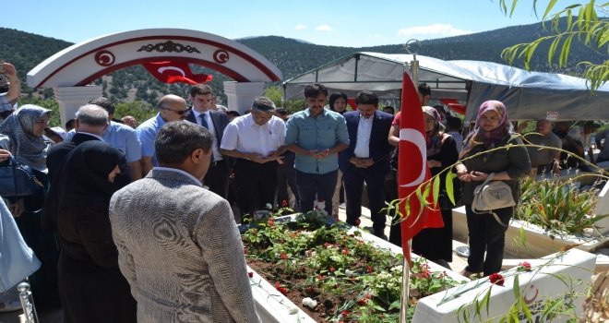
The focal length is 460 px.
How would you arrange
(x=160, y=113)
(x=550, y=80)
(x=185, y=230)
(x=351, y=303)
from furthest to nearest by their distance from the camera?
1. (x=550, y=80)
2. (x=160, y=113)
3. (x=351, y=303)
4. (x=185, y=230)

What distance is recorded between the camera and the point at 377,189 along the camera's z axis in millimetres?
5121

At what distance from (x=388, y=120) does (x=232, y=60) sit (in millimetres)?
2324

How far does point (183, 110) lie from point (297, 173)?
4.80 ft

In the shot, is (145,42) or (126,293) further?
(145,42)

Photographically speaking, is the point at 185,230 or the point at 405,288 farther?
the point at 405,288

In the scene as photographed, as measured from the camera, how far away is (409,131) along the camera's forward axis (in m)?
2.38

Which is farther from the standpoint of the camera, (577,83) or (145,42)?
(577,83)

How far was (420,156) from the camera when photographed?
240 centimetres

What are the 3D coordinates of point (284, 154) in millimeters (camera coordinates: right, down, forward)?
(-261, -91, 6016)

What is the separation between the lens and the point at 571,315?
1.65m

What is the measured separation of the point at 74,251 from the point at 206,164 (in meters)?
1.17

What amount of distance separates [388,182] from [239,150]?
64.7 inches

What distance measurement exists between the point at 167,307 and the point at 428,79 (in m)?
7.66

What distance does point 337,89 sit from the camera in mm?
9742

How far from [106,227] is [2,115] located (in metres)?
2.73

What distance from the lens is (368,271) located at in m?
3.32

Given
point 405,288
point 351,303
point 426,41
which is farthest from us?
point 426,41

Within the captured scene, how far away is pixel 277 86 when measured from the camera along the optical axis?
1567 inches

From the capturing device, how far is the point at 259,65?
20.3 ft

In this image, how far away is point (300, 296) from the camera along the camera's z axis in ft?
10.2

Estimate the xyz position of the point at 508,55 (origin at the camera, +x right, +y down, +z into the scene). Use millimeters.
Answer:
(686, -355, 1537)

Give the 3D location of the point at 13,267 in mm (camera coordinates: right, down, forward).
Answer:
(-1992, 723, 3133)
